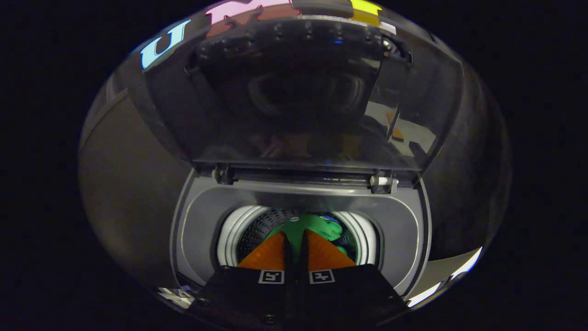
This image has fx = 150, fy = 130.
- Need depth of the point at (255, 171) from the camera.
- 192 millimeters
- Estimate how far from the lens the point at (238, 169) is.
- 194 millimeters
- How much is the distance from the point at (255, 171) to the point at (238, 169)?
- 26 millimeters
